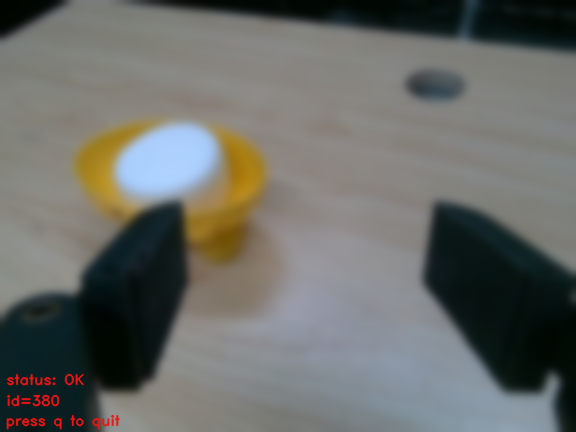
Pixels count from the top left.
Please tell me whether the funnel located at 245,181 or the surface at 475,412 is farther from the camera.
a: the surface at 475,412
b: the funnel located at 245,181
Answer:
b
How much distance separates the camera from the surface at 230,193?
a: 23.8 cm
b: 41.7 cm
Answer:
a
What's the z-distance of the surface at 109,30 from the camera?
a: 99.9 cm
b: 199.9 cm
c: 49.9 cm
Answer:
c
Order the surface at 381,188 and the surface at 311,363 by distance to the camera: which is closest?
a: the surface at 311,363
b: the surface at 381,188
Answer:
a
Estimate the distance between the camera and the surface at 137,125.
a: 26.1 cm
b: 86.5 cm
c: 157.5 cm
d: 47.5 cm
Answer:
a
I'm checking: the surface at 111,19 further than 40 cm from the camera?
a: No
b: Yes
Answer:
b
